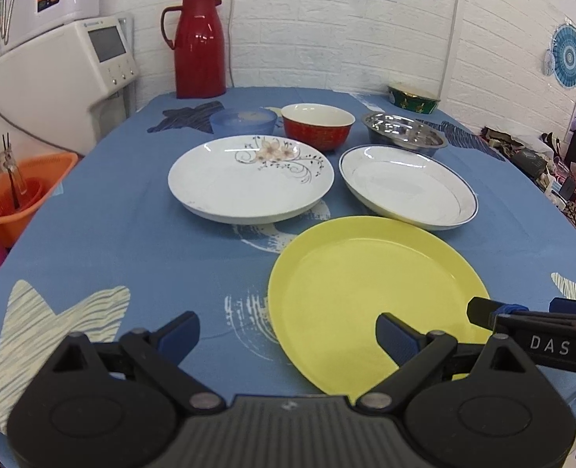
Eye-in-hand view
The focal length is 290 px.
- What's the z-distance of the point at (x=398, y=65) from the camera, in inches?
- Around 29 inches.
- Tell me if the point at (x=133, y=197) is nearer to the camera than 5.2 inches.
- no
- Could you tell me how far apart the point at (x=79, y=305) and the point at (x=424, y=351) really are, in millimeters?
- 250 millimeters
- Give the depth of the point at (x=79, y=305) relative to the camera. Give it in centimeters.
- 20 centimeters from the camera.
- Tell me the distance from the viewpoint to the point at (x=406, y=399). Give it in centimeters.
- 6 centimeters from the camera.
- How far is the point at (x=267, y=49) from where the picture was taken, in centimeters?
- I'd estimate 70 centimeters.
